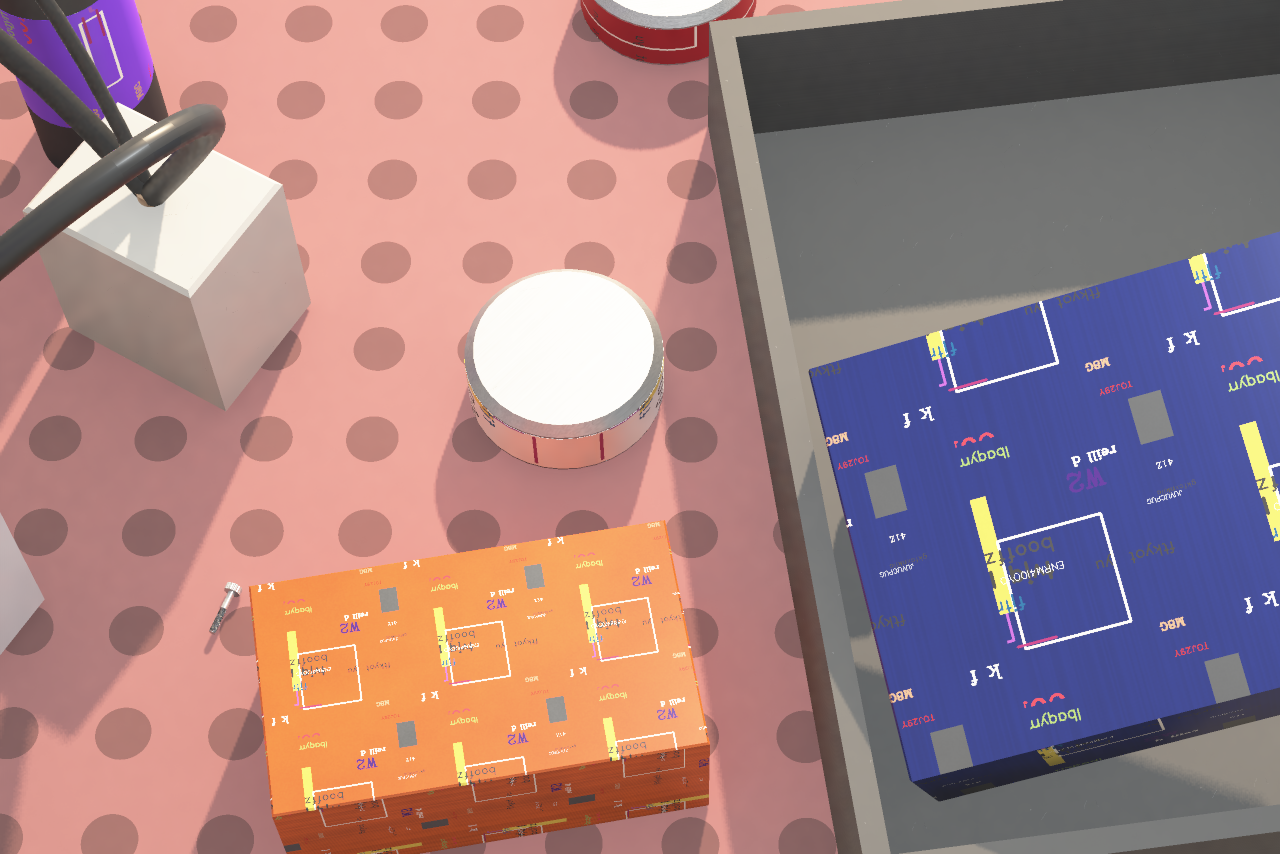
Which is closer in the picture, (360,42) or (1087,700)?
(1087,700)

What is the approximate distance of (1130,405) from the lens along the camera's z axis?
2.978 ft

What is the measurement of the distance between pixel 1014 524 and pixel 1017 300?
20.7cm

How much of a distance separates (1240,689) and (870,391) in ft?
0.579

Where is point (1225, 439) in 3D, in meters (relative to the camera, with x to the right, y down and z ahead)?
(0.213, 0.005, 0.895)

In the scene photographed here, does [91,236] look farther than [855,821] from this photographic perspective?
Yes

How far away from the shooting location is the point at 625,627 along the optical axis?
94.7 centimetres

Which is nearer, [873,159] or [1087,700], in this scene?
[1087,700]

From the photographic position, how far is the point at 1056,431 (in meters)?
0.913

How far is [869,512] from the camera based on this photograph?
924mm

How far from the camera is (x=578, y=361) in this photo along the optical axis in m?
1.041

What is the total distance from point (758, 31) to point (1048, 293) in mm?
173

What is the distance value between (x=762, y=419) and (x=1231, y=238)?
0.234 metres

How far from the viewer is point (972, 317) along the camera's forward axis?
3.565 feet

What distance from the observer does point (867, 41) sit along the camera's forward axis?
1.091 meters

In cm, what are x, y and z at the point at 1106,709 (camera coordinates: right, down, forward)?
(16.7, 10.1, 88.2)

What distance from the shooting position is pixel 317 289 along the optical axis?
110.3 centimetres
